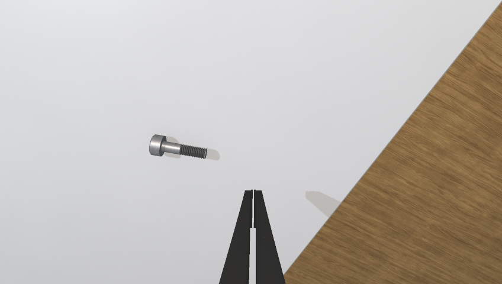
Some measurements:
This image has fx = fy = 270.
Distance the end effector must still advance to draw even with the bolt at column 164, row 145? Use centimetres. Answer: I'd say 4.2 centimetres.
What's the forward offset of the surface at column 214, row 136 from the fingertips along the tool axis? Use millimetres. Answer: Approx. 52 millimetres.
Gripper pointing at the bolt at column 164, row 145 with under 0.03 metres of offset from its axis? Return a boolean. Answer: False
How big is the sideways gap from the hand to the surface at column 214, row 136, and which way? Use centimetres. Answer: For the surface at column 214, row 136: 2.9 centimetres to the left.
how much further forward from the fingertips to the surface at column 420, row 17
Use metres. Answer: That'd be 0.050 metres.
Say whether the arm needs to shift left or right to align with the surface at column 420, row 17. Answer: Hmm, right.
